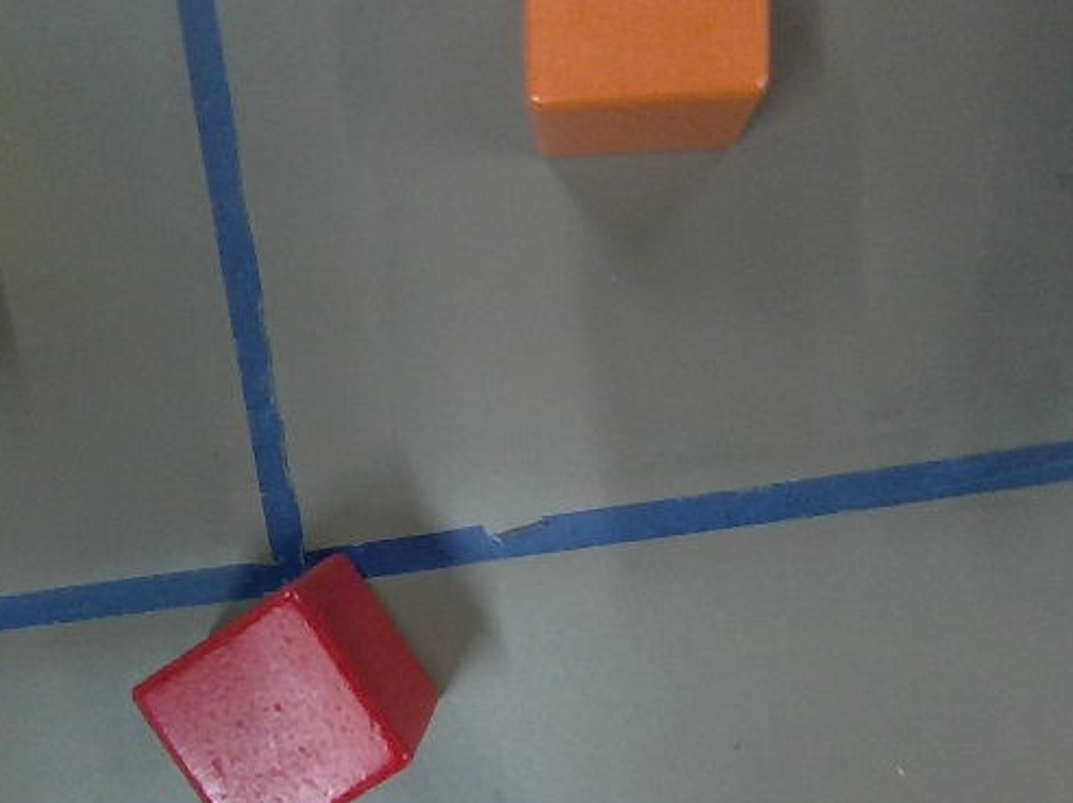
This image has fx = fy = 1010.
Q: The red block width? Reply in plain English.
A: Just about 6.3 cm.
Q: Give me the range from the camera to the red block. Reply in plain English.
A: 23.1 cm, roughly.
